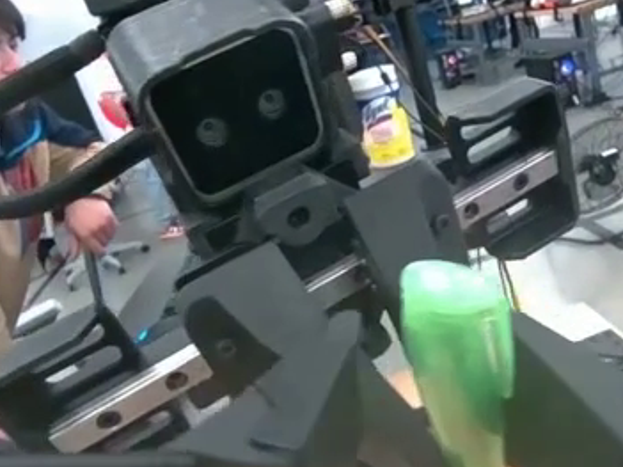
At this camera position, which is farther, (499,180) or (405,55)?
(405,55)

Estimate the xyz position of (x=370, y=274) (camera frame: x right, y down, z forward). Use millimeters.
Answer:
(18, 12, 174)

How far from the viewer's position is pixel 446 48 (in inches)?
219.85

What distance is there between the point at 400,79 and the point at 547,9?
4.443 metres

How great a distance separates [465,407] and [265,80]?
0.103 meters

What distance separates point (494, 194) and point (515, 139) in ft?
0.075

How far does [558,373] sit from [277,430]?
0.132ft

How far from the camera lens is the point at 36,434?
15.8 centimetres

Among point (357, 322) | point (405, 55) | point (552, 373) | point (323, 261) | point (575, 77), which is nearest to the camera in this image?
point (552, 373)

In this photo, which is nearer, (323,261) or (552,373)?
(552,373)

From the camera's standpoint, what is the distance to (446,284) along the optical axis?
0.302 ft

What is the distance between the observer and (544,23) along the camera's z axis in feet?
16.916

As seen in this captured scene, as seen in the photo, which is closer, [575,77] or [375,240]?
[375,240]

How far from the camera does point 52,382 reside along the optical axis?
0.541ft

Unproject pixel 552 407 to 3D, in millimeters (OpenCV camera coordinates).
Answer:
(34, 25, 78)

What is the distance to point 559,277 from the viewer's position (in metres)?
2.499

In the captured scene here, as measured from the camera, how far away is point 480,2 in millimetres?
5366

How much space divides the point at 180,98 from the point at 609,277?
2.594 metres

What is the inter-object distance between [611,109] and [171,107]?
5024mm

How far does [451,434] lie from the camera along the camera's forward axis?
0.101 metres

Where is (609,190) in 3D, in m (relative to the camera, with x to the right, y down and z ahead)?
(1.457, -0.209, 2.647)

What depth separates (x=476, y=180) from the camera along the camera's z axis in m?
0.184

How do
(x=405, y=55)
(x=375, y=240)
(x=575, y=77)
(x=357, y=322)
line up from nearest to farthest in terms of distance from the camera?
(x=357, y=322), (x=375, y=240), (x=405, y=55), (x=575, y=77)
